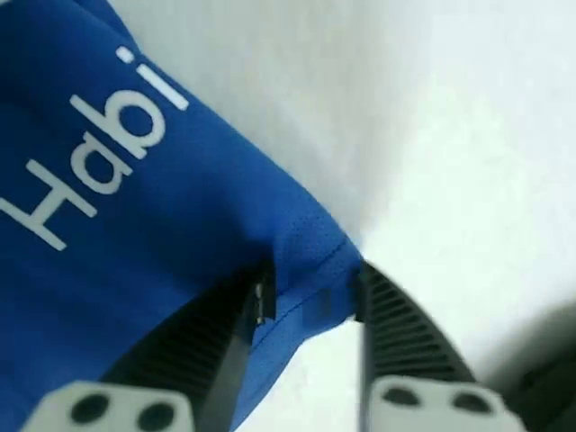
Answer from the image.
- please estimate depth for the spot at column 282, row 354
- 0.147 metres.
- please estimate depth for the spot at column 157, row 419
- 0.072 metres.
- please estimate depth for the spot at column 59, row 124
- 0.111 metres.
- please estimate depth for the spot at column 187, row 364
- 0.087 metres.
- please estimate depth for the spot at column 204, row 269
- 0.132 metres.
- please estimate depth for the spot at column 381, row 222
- 0.130 metres.
